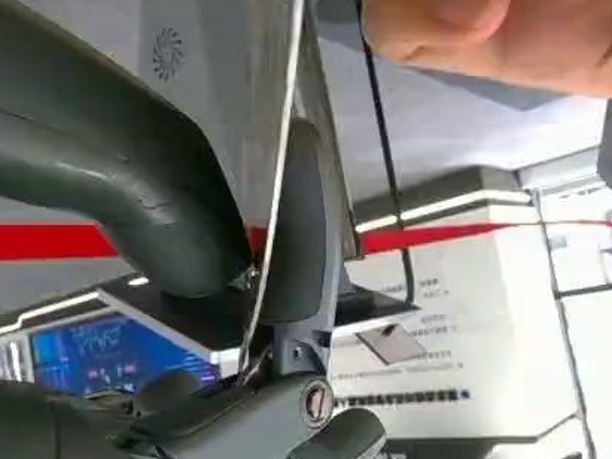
1. What's the distance to point x=180, y=313 from the camera position? I need it in m. A rough figure will do.
1.0
2. How much distance separates the camera from point x=466, y=453? I need it in m. A rough figure will do.
5.2
3. Estimate the camera's range to point x=213, y=78. I need it in m. A rough figure will do.
1.1
4. I want to know how far point x=484, y=429 is from the camera. I need it in m. A rough figure will do.
5.1
5. From the camera's point of view, is point x=496, y=370 more than 3 meters away? (yes/no)
yes
6. Distance of point x=496, y=370 relative to point x=466, y=453? I need it in m. A rough figure will do.
0.7
